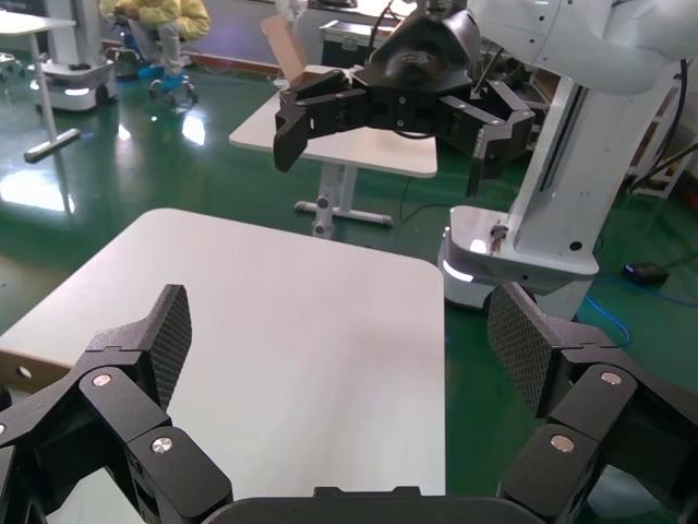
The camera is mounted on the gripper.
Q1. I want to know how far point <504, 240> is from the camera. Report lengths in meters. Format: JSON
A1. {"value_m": 1.997}

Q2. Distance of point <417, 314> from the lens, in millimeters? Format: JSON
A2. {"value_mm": 758}

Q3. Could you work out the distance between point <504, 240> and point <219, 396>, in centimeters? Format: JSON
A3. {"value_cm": 164.8}

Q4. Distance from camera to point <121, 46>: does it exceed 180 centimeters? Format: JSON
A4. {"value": true}

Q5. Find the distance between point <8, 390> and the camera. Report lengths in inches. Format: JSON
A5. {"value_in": 20.5}

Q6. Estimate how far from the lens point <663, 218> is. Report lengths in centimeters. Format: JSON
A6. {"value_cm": 328.1}

